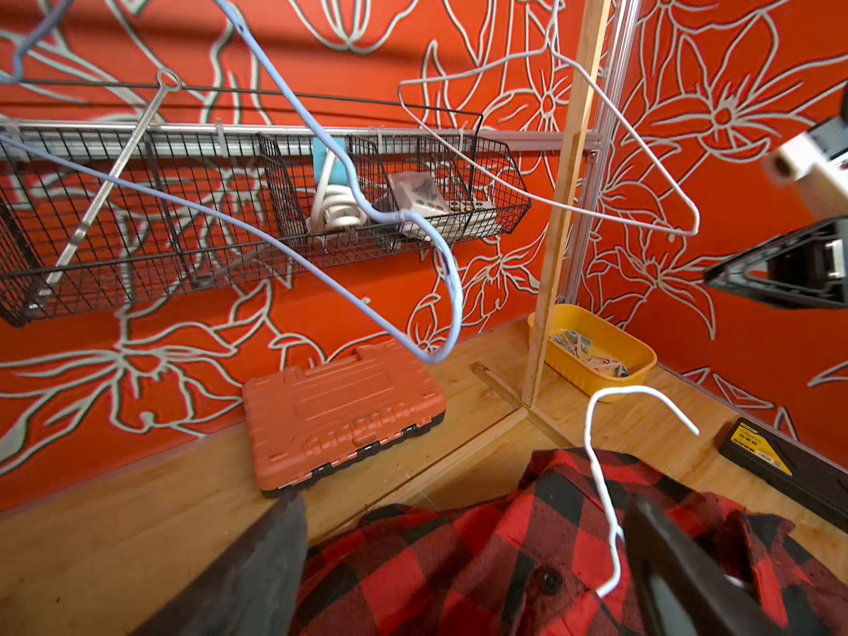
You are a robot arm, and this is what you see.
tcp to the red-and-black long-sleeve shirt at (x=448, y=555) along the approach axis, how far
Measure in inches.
4.0 in.

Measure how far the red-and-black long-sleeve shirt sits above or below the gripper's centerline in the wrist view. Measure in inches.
7.6 in down.

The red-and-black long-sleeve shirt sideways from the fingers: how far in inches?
0.6 in to the left.

